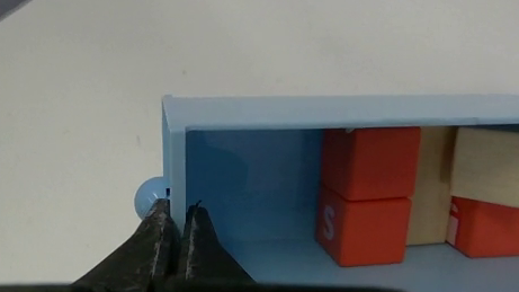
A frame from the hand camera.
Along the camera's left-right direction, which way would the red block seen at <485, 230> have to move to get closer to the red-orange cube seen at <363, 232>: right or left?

Left

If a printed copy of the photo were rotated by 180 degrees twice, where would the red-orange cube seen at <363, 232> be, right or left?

Right

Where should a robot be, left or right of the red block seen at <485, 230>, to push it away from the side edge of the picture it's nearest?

Right

